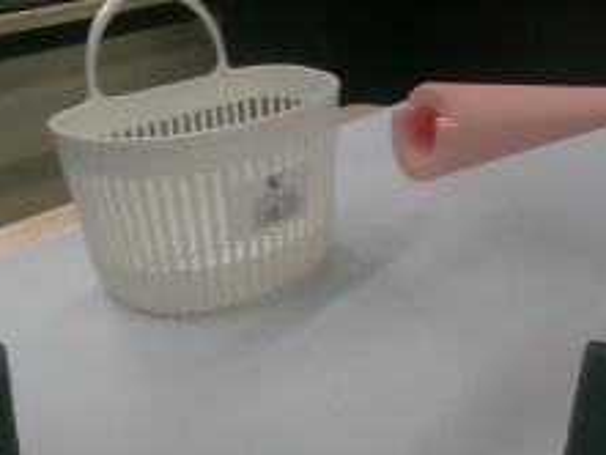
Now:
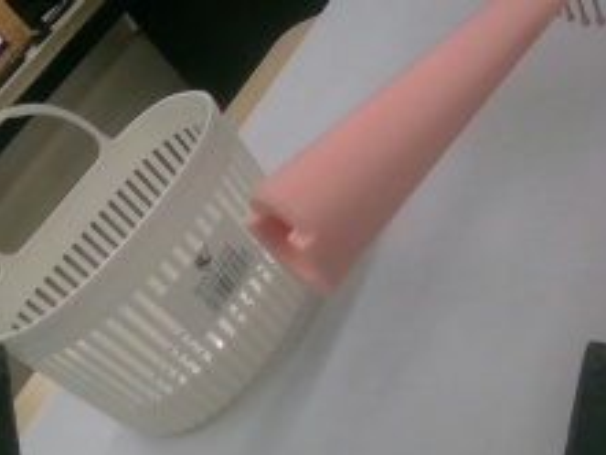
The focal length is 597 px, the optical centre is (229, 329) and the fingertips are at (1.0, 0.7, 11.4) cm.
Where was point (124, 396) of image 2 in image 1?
[141, 250]
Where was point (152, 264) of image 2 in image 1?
[240, 157]
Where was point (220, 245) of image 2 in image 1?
[290, 181]
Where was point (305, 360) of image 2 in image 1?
[297, 307]
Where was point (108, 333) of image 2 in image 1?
[174, 187]
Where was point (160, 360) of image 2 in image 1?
[193, 237]
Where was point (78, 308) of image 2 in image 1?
[164, 151]
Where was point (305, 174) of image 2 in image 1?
[469, 90]
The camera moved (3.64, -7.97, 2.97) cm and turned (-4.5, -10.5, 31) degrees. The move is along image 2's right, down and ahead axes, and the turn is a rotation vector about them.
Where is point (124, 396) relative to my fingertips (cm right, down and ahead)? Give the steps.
Match in image 1: (141, 250)
Lens distortion: small
With the camera's turn undone = (141, 250) rotated by (4.5, 10.5, -31) degrees = (205, 233)
Disparity in y = 233 - 396 = -163 px
Pixels from centre = 233 - 329 = -96 px
Depth = (focal length · move down - pixels from centre · move ahead) / disparity = (597 · (-7.97) - (-96) · 2.97) / (-163) = (-4758.09 - (-285.12)) / (-163) = -4472.97 / (-163) = 27.4 cm
Right of the camera = (x - centre x) · depth / focal length = (124 - 229) · 27.4 / 597 = -4.8 cm
Down from the camera = (y - centre y) · depth / focal length = (396 - 329) · 27.4 / 597 = 3.1 cm
Offset = (right, down, depth) - fingertips = (-4.8, 3.1, 27.4) - (1.0, 0.7, 11.4) = (-5.8, 2.4, 16.0) cm
Between the fingers? no
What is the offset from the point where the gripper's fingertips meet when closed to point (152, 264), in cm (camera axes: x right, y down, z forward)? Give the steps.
Match in image 1: (240, 157)
Lens distortion: small
With the camera's turn undone = (240, 157) rotated by (4.5, 10.5, -31) degrees = (241, 96)
Disparity in y = 96 - 264 = -168 px
Pixels from centre = 96 - 329 = -233 px
Depth = (focal length · move down - pixels from centre · move ahead) / disparity = (597 · (-7.97) - (-233) · 2.97) / (-168) = (-4758.09 - (-692.01)) / (-168) = -4066.08 / (-168) = 24.2 cm
Right of the camera = (x - centre x) · depth / focal length = (152 - 229) · 24.2 / 597 = -3.1 cm
Down from the camera = (y - centre y) · depth / focal length = (264 - 329) · 24.2 / 597 = -2.6 cm
Offset = (right, down, depth) - fingertips = (-3.1, -2.6, 24.2) - (1.0, 0.7, 11.4) = (-4.1, -3.3, 12.8) cm
Between the fingers? no
